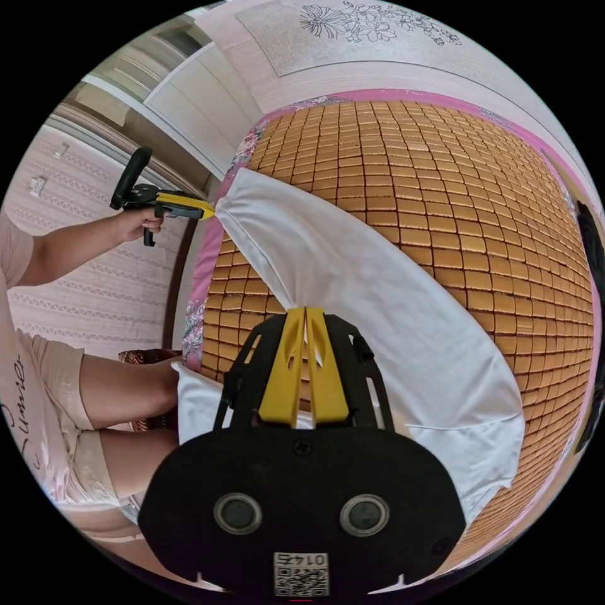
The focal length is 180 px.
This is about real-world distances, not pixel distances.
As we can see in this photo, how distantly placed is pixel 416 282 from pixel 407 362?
0.321 ft

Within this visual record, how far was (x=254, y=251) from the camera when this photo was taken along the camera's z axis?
0.954 ft

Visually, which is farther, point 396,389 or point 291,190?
point 291,190

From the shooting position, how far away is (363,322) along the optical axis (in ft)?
0.678

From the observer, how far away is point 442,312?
0.176m

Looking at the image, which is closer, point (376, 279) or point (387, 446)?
point (387, 446)

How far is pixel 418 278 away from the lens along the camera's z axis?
0.191 meters

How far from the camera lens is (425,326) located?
7.21 inches

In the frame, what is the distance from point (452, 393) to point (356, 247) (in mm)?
228

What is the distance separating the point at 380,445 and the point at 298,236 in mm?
268

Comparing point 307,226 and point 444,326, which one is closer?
point 444,326

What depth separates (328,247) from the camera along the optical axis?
241 mm

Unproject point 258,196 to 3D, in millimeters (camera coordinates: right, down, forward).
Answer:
(-91, -223, 310)

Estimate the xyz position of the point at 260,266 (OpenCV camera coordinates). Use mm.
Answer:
(-71, -67, 281)

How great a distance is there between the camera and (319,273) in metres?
0.238

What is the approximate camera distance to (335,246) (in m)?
0.239

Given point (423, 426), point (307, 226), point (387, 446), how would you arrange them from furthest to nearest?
point (307, 226), point (423, 426), point (387, 446)

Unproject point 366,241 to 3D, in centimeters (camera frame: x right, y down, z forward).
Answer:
(8.5, -8.9, 22.2)

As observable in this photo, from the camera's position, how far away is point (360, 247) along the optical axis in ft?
0.738

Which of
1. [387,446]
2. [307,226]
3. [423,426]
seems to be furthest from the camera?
[307,226]

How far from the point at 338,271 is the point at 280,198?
184 millimetres

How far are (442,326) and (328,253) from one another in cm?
17.9

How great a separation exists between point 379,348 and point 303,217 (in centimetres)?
22.6
